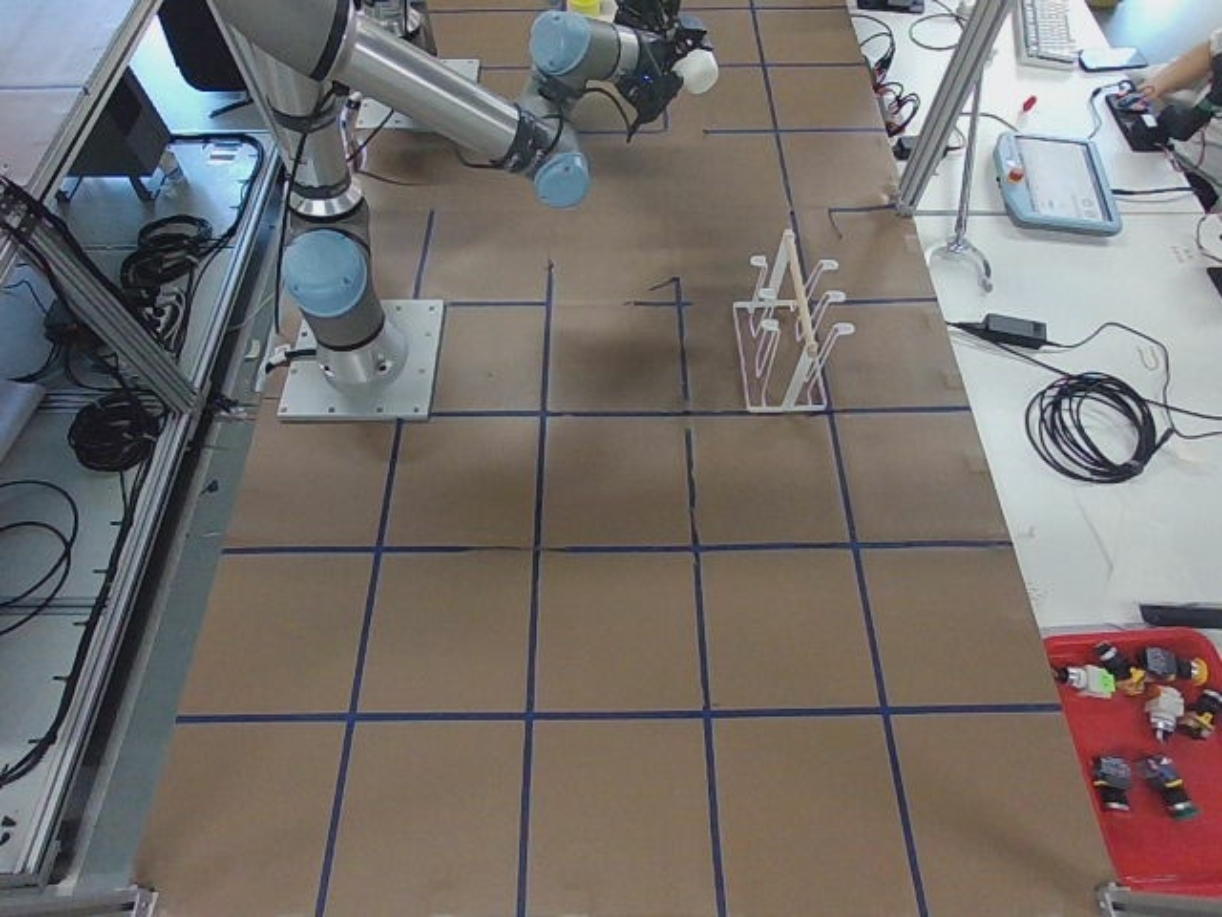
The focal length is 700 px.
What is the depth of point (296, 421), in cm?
117.6
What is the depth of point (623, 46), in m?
0.985
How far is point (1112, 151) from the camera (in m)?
1.599
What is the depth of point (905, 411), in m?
1.177
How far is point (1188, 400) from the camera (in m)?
1.268
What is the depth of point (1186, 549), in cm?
112.9
